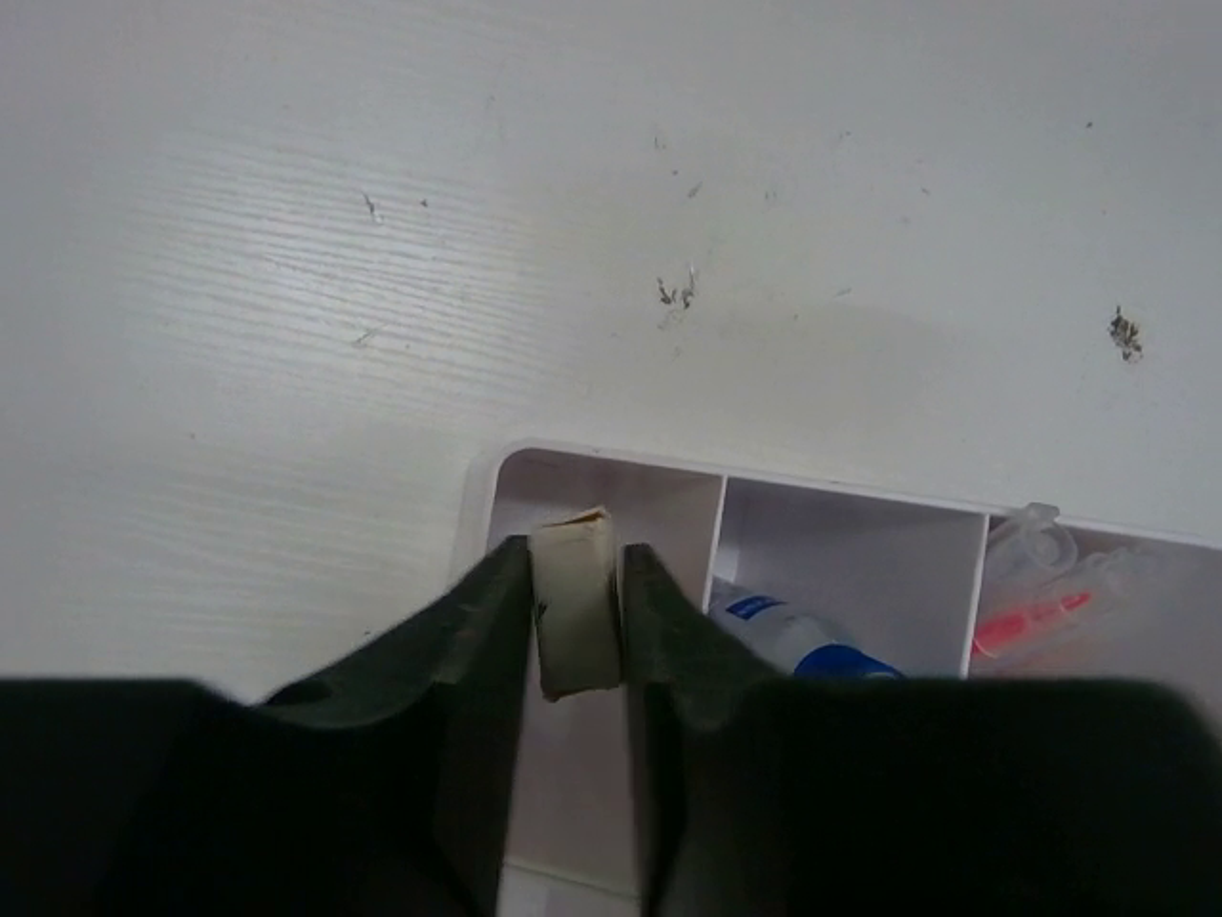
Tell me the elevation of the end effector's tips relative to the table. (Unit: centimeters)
9.5 centimeters
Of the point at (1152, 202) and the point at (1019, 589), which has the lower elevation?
The point at (1152, 202)
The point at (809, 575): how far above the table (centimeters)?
5.4 centimeters
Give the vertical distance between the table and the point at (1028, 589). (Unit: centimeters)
12.1 centimeters
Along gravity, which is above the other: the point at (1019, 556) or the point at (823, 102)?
The point at (1019, 556)
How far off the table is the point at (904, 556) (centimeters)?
9.2 centimeters
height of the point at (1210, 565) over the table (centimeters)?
12.9 centimeters
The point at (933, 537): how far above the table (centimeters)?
10.1 centimeters
